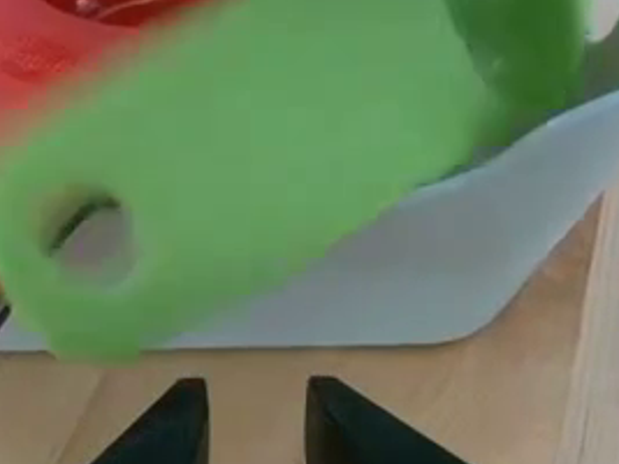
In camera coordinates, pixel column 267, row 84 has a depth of 0.107 metres.
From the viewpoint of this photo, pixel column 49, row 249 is 0.095 metres away.
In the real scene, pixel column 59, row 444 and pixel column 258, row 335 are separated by 0.050 metres, point to point.
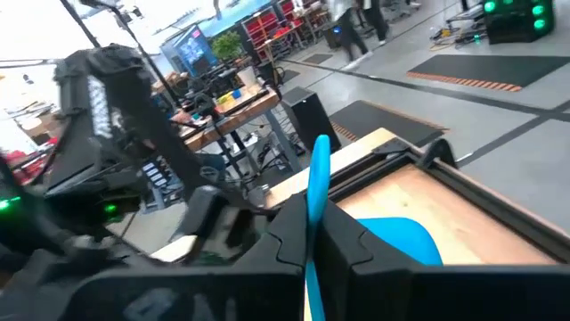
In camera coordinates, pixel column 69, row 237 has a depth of 0.195 metres.
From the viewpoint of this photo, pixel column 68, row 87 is 0.329 metres away.
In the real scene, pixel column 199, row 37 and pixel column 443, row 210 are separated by 3.130 metres, point to point.
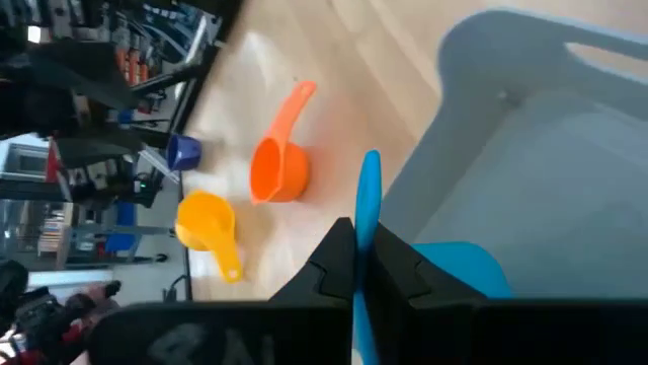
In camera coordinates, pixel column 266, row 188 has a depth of 0.370 metres.
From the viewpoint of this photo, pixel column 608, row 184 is 0.156 metres away.
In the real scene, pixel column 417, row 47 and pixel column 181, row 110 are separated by 0.640 metres, point to point.
